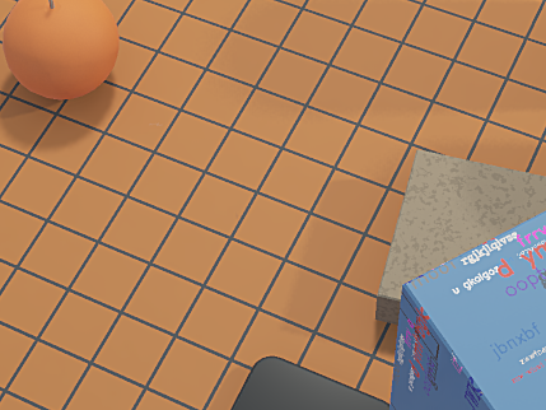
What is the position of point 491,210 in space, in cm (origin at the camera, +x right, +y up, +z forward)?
(11.0, -0.3, 69.3)

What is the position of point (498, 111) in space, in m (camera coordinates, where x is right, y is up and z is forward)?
(0.124, 0.052, 0.758)

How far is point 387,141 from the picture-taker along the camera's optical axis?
2.457ft

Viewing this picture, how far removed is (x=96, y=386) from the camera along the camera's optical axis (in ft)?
2.220

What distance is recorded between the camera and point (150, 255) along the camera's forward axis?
71.5 cm

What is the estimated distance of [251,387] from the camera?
2.182ft

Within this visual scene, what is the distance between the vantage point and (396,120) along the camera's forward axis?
0.757m

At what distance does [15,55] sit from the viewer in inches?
28.86

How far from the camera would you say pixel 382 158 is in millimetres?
743

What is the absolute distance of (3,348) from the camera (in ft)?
2.261

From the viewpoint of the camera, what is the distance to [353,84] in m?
0.770
